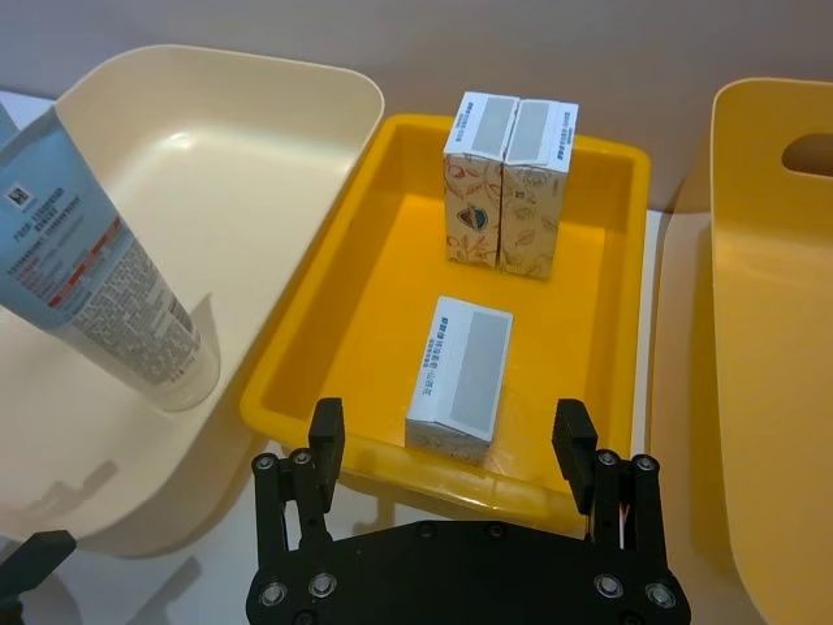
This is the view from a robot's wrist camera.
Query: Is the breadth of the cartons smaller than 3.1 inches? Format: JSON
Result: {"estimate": true}
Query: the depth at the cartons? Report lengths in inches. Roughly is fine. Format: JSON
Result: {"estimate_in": 8}
